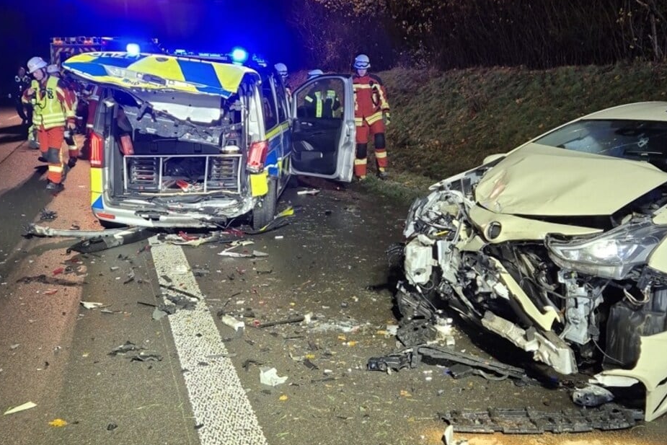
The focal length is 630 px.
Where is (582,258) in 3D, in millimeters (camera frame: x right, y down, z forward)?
(1256, 182, 3180)

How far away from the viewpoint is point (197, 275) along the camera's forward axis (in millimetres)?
5677

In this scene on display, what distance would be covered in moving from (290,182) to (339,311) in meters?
5.36

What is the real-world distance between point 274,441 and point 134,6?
2786 centimetres

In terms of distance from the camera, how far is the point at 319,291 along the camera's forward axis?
528cm

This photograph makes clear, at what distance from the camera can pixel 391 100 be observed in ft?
53.7

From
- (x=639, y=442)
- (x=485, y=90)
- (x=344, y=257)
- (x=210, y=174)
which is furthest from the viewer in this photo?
(x=485, y=90)

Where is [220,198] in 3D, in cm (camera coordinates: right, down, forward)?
(-120, -25, 671)

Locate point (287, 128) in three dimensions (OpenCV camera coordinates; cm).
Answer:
(-63, -129, 865)

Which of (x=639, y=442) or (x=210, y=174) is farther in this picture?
(x=210, y=174)

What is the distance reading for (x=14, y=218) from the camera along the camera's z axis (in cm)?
770

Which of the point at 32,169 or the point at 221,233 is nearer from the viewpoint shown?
the point at 221,233

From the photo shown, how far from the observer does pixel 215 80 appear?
5775 mm

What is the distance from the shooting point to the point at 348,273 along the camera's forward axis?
18.8 feet

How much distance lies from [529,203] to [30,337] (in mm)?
3416

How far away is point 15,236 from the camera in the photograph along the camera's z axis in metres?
6.84

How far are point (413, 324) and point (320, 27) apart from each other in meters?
20.5

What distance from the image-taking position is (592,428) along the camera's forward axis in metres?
3.24

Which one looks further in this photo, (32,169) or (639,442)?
(32,169)

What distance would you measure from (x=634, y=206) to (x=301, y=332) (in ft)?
7.57

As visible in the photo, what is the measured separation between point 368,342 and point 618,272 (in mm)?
1773

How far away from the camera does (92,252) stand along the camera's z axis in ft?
20.5

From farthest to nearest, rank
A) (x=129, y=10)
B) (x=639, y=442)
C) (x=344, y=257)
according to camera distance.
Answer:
(x=129, y=10)
(x=344, y=257)
(x=639, y=442)
